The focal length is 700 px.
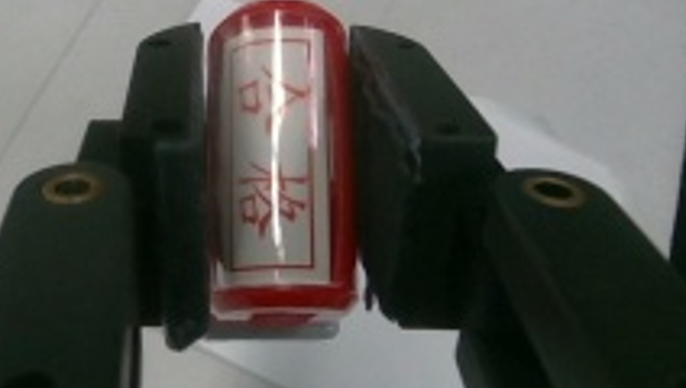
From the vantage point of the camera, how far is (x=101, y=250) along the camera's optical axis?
0.067 metres

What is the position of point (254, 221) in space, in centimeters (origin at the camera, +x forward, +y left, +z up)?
(10.0, 1.3, -0.4)

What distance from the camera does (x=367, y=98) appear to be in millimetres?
101

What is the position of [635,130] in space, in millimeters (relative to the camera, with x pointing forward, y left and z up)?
(250, -95, 22)

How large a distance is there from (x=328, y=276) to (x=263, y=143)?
0.069 ft

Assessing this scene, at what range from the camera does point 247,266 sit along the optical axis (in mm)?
99

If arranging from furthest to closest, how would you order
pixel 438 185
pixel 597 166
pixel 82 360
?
pixel 597 166 → pixel 438 185 → pixel 82 360

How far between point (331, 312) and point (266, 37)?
42 mm

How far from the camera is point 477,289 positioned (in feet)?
0.287

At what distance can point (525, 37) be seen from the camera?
0.255 meters

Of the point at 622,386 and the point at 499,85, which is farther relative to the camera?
the point at 499,85

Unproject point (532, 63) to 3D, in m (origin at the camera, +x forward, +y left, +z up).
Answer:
(0.251, -0.063, 0.045)

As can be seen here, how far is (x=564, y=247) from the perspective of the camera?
0.075 metres

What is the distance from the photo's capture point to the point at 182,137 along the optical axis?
0.083m

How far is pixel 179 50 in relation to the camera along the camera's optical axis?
4.03 inches

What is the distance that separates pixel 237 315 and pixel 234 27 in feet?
0.144

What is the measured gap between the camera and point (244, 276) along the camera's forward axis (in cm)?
9.9

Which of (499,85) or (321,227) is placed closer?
(321,227)

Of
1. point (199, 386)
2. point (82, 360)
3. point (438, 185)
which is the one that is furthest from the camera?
point (199, 386)

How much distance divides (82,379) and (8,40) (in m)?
0.193

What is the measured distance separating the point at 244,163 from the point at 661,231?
178mm

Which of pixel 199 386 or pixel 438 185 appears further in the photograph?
pixel 199 386

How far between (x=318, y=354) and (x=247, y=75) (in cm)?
11.3
